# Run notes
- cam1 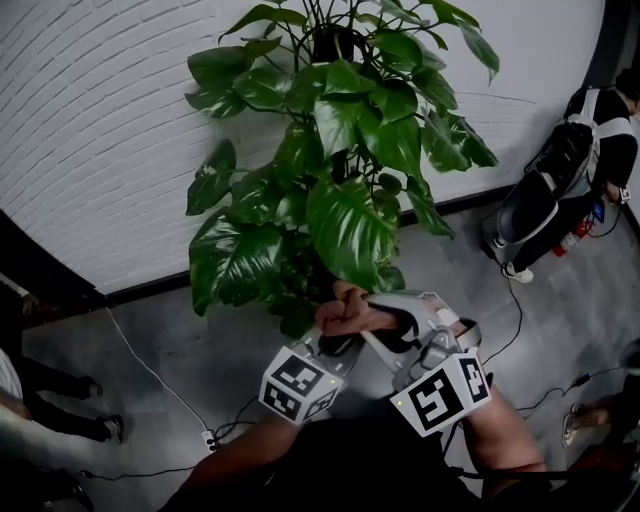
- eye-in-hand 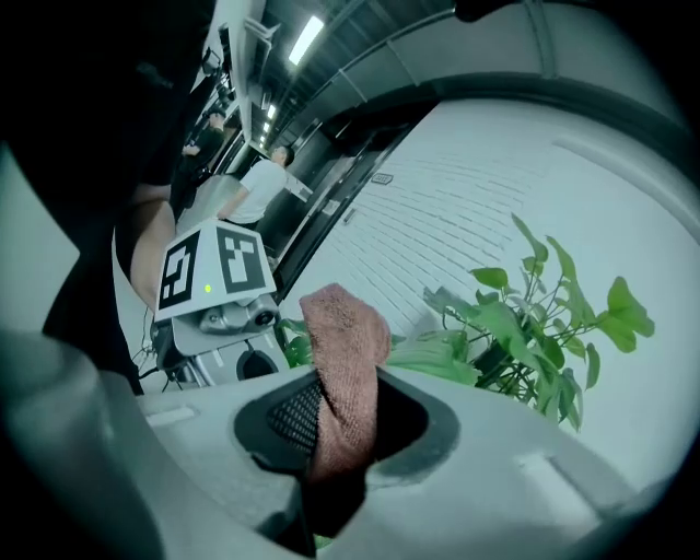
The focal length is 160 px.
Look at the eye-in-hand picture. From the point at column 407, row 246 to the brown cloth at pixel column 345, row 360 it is 99.7 centimeters.
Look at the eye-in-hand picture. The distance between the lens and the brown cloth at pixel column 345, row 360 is 8.3 centimeters.
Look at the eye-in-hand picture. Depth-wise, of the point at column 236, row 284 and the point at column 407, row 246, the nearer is the point at column 236, row 284.
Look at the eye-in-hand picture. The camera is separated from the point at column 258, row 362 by 13.3 centimeters.
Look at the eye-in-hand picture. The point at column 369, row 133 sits 207.1 centimeters from the camera.
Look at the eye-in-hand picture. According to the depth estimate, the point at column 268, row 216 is 271.7 centimeters from the camera.
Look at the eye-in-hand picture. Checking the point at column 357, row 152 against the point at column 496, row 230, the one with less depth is the point at column 496, row 230.
